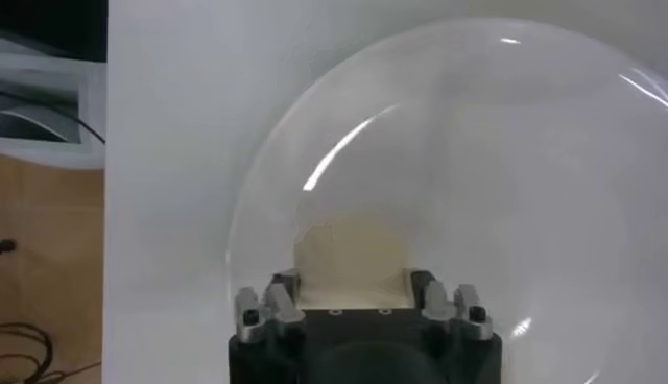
the spot at pixel (535,173) z-depth ... 9.5 inches
camera-to-spot at pixel (507,148) distance ... 9.4 inches
the spot at pixel (310,207) z distance from camera ... 9.1 inches
the spot at pixel (595,293) distance from the spot at pixel (535,173) ... 3.9 inches
direct distance the spot at pixel (42,48)–the spot at pixel (507,148) ... 32.0 inches
depth excess of the spot at pixel (88,147) over the spot at pixel (595,293) ... 18.4 inches
the spot at pixel (646,239) distance from lens ... 9.8 inches
